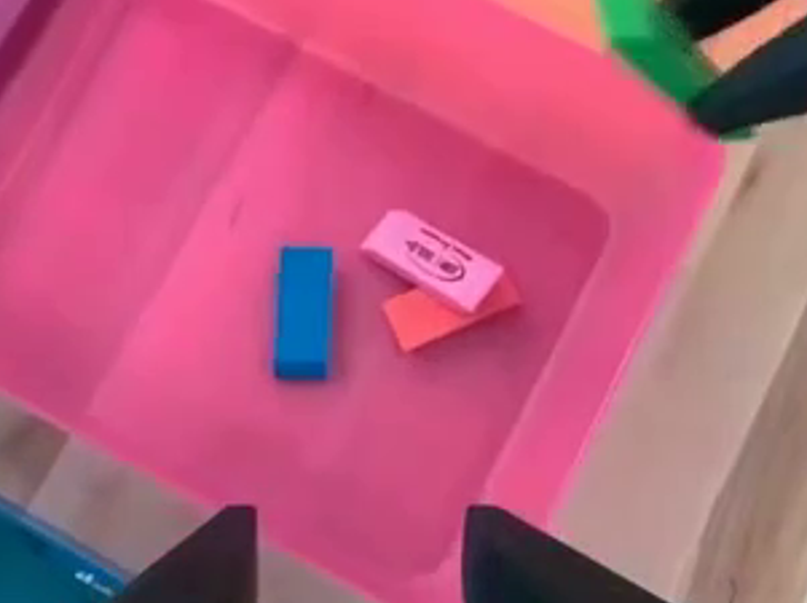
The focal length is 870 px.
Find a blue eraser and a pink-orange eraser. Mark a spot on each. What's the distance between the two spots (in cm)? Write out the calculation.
Blue eraser: at (304, 261), depth ≈ 32.1 cm
Pink-orange eraser: at (441, 266), depth ≈ 31.6 cm
Difference in the image plane ≈ 5.0 cm
Depth difference = 32.1 - 31.6 = 0.5 cm
Total distance = √(difference in the image plane² + depth difference²) = √(5.0² + 0.5²) = 5.0 cm
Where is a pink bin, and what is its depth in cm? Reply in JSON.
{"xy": [172, 84], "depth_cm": 34.0}
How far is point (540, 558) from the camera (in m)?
0.089
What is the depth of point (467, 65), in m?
0.315
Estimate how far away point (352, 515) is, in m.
0.318
